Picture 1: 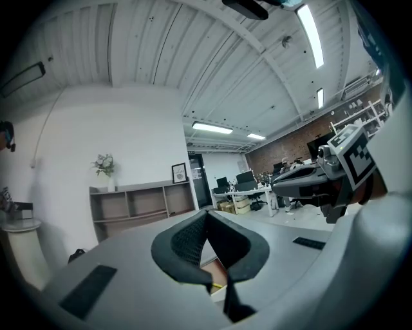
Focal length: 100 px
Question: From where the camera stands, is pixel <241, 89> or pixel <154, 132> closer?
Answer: pixel <154, 132>

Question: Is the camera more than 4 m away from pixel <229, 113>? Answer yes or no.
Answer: no

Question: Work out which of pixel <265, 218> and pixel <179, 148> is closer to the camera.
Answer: pixel <179, 148>

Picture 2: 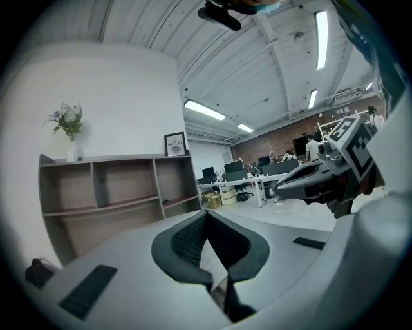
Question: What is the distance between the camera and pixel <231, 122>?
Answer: 3.42 m

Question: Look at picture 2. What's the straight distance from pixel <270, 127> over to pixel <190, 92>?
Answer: 4.36 m

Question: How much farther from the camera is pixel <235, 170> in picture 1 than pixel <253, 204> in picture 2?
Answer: 2.62 m

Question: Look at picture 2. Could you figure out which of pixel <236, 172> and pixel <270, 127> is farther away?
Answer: pixel <270, 127>

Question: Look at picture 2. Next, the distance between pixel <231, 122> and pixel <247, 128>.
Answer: 0.71 m

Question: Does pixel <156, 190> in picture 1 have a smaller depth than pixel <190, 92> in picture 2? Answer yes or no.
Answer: yes

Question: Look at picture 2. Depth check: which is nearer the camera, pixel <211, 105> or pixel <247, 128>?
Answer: pixel <211, 105>

